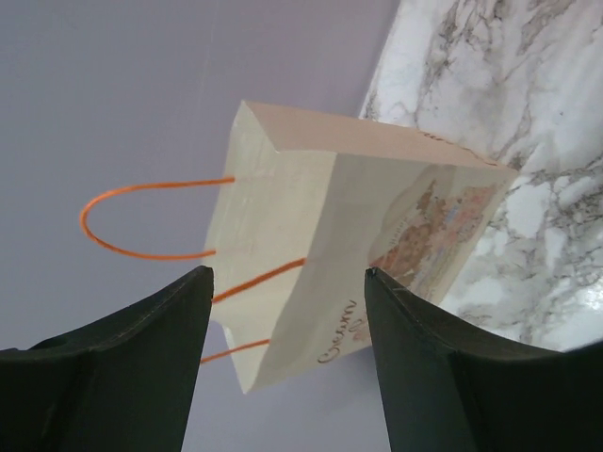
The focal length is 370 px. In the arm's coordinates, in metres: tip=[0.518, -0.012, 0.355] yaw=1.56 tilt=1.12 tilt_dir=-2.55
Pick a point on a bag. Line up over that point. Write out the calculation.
Bag: pixel (327, 197)
Where the gripper would land: (551, 238)
Gap right in the picture ~ -0.036 m
Gap up in the picture ~ 0.035 m
Picture right, in the arm's axes = (cos(yaw), sin(yaw)) = (cos(1.56), sin(1.56)) = (0.011, 1.000)
Picture up, in the arm's axes = (-sin(yaw), cos(yaw)) = (-1.000, 0.011)
Move = gap right * picture right + gap up * picture up = -0.036 * (0.011, 1.000) + 0.035 * (-1.000, 0.011) = (-0.035, -0.036) m
Target = tip + move = (0.518, -0.012) + (-0.035, -0.036) = (0.483, -0.048) m
Distance to move = sqrt((-0.035)**2 + (-0.036)**2) = 0.050 m
Lined up to begin with (within 0.02 m)? 0.050 >= 0.02, so no
